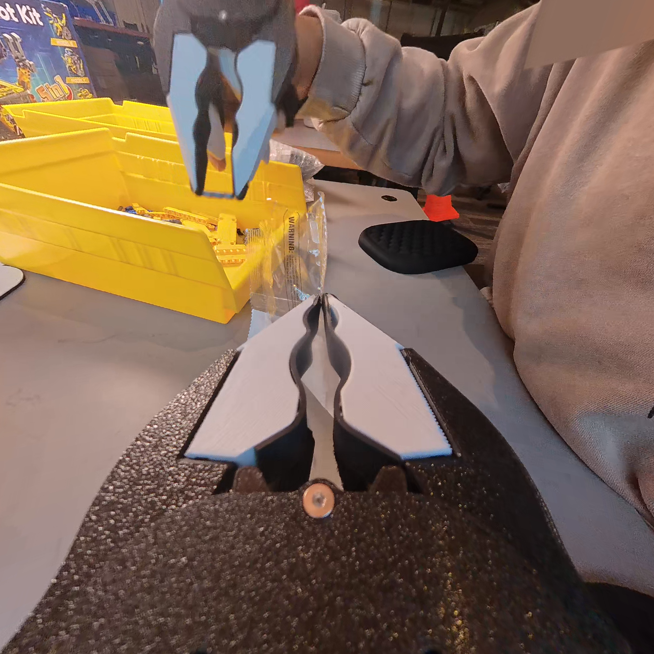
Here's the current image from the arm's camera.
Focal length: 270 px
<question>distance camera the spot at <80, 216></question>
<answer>About 21.3 centimeters</answer>
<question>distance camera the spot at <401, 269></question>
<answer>About 37.7 centimeters</answer>
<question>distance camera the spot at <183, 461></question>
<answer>About 6.3 centimeters</answer>
